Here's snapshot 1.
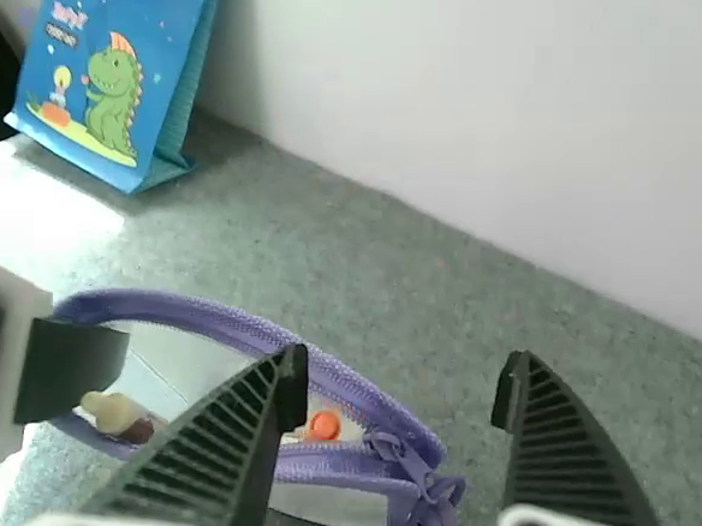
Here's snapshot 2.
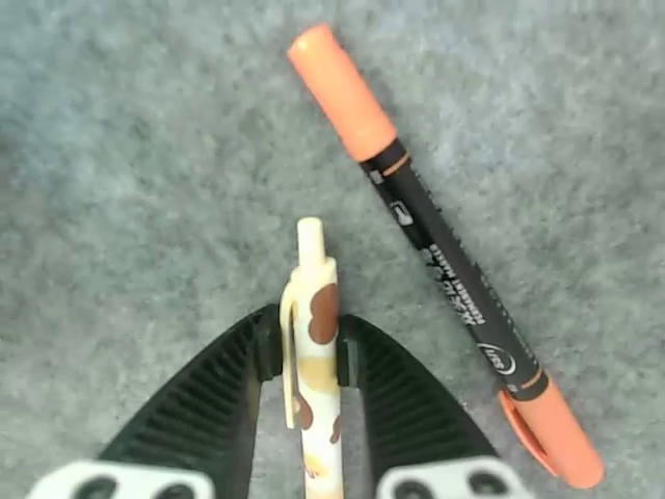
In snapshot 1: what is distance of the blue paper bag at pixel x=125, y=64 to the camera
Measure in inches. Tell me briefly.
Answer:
19.4 inches from the camera.
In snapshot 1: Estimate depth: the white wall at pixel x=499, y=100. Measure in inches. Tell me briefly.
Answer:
Depth: 16.1 inches.
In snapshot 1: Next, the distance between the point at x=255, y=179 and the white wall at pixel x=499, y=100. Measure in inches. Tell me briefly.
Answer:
Just about 10.1 inches.
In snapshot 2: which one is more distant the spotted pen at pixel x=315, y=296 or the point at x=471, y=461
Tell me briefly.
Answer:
the spotted pen at pixel x=315, y=296
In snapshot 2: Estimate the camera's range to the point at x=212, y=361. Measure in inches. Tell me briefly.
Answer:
About 4.0 inches from the camera.
